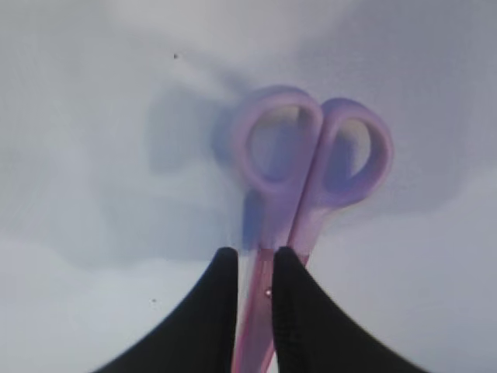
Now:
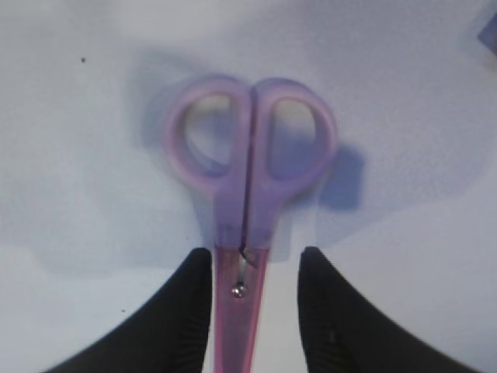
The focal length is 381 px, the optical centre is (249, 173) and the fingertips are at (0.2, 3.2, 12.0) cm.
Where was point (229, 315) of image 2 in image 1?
[260, 316]
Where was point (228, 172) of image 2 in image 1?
[287, 179]
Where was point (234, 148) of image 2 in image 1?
[298, 157]
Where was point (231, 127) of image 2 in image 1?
[298, 138]
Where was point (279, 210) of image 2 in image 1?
[326, 220]
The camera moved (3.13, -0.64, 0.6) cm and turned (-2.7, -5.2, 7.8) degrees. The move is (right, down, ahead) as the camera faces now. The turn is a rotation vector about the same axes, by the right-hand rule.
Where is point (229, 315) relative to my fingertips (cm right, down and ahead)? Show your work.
In image 1: (260, 316)
Lens distortion: small
With the camera's turn undone = (260, 316) rotated by (2.7, 5.2, -7.8) degrees = (312, 292)
Disparity in x = 312 - 229 = 83 px
Pixels from centre = 312 - 249 = 63 px
Depth = (focal length × move right - pixels from centre × move ahead) / disparity = (381 × 3.13 - 63 × 0.6) / 83 = (1192.53 - 37.8) / 83 = 1154.73 / 83 = 13.9 cm
Right of the camera = (x - centre x) × depth / focal length = (229 - 249) × 13.9 / 381 = -0.7 cm
Down from the camera = (y - centre y) × depth / focal length = (315 - 173) × 13.9 / 381 = 5.2 cm
Offset = (right, down, depth) - fingertips = (-0.7, 5.2, 13.9) - (0.2, 3.2, 12.0) = (-0.9, 2.0, 1.9) cm
Between the fingers? no
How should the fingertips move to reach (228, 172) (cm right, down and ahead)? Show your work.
In image 1: (287, 179)
Lens distortion: small
With the camera's turn undone = (287, 179) rotated by (2.7, 5.2, -7.8) degrees = (322, 153)
Disparity in x = 322 - 228 = 94 px
Pixels from centre = 322 - 249 = 73 px
Depth = (focal length × move right - pixels from centre × move ahead) / disparity = (381 × 3.13 - 73 × 0.6) / 94 = (1192.53 - 43.8) / 94 = 1148.73 / 94 = 12.2 cm
Right of the camera = (x - centre x) × depth / focal length = (228 - 249) × 12.2 / 381 = -0.7 cm
Down from the camera = (y - centre y) × depth / focal length = (172 - 173) × 12.2 / 381 = 0.0 cm
Offset = (right, down, depth) - fingertips = (-0.7, 0.0, 12.2) - (0.2, 3.2, 12.0) = (-0.9, -3.2, 0.2) cm
Between the fingers? no
